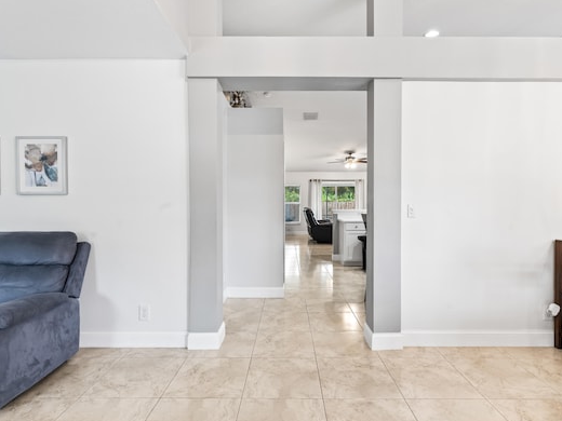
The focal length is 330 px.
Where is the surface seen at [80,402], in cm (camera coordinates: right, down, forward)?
(-123, 118, 210)

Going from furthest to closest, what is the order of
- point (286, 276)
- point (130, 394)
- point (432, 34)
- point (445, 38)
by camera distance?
point (286, 276) → point (432, 34) → point (445, 38) → point (130, 394)

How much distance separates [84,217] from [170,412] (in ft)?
5.78

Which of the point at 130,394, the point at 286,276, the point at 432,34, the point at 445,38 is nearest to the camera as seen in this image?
the point at 130,394

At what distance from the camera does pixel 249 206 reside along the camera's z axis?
174 inches

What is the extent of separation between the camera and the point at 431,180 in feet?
9.26

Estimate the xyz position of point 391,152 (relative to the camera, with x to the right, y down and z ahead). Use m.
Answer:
(0.92, -0.48, 2.75)

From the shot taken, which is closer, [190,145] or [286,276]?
[190,145]

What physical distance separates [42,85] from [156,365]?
2.46 metres

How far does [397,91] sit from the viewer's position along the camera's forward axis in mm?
2749

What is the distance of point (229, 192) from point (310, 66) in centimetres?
214

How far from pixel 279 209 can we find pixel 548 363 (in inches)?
119

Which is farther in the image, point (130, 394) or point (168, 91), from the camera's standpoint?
point (168, 91)

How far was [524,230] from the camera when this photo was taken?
2799 mm

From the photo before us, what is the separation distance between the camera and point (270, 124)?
4372mm

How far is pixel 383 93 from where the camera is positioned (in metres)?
2.75

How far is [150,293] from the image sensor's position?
287 centimetres

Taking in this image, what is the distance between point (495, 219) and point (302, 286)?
2794 millimetres

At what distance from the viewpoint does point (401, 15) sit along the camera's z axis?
2.74m

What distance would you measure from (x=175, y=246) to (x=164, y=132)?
971mm

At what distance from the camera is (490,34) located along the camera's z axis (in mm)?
3564

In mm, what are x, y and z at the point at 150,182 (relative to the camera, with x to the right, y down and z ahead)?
(-1098, -233, 2862)
